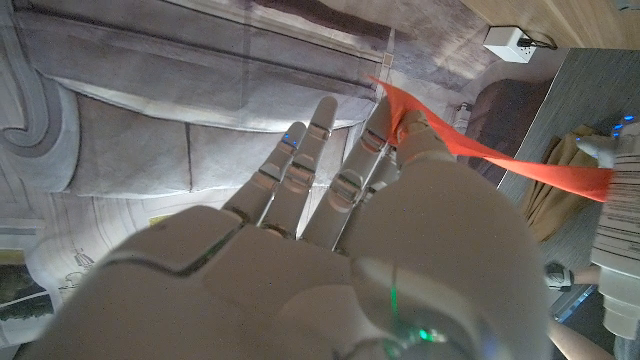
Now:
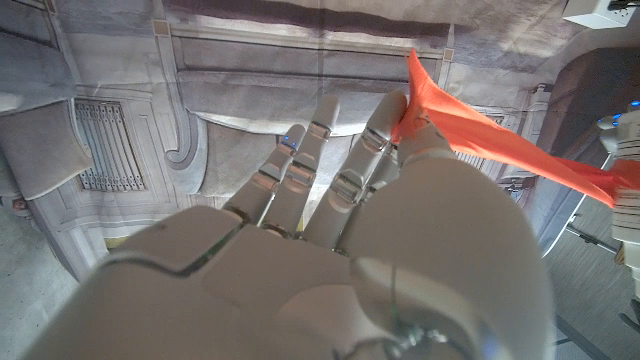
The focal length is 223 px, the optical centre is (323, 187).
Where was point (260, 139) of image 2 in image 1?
[163, 126]
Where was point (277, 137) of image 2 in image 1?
[187, 126]
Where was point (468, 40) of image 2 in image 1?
[407, 49]
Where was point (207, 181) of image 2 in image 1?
[81, 176]
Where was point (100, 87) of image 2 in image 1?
out of view
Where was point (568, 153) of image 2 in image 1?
[479, 167]
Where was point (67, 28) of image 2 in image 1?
out of view
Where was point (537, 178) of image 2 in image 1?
hidden
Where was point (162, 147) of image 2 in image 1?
out of view
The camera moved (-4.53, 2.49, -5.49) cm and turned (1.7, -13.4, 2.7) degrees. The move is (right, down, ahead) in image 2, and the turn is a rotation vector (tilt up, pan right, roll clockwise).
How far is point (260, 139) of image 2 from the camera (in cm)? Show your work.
Match in image 1: (163, 126)
Lens distortion: small
Without the rotation = (163, 126) rotated by (-1.7, 13.4, -2.7) degrees = (230, 146)
Parallax in x = 230 − 260 = -30 px
Pixels from centre = 230 − 323 = -93 px
Depth = (focal length × move right − pixels from centre × move ahead) / parallax = (223 × (-4.53) − (-93) × (-5.49)) / (-30) = (-1010.19 − 510.57) / (-30) = -1520.76 / (-30) = 50.7 cm
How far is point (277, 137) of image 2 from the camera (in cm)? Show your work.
Match in image 1: (187, 126)
Lens distortion: small
Without the rotation = (187, 126) rotated by (-1.7, 13.4, -2.7) degrees = (249, 144)
Parallax in x = 249 − 277 = -28 px
Pixels from centre = 249 − 323 = -74 px
Depth = (focal length × move right − pixels from centre × move ahead) / parallax = (223 × (-4.53) − (-74) × (-5.49)) / (-28) = (-1010.19 − 406.26) / (-28) = -1416.45 / (-28) = 50.6 cm
